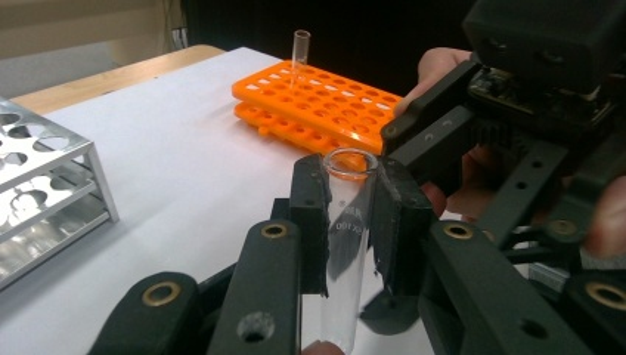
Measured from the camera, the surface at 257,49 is 137.9 cm away.
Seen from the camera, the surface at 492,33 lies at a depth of 10.5 cm.
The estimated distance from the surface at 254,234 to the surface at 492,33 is 10.0 cm.
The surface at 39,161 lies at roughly 18.8 cm from the camera.
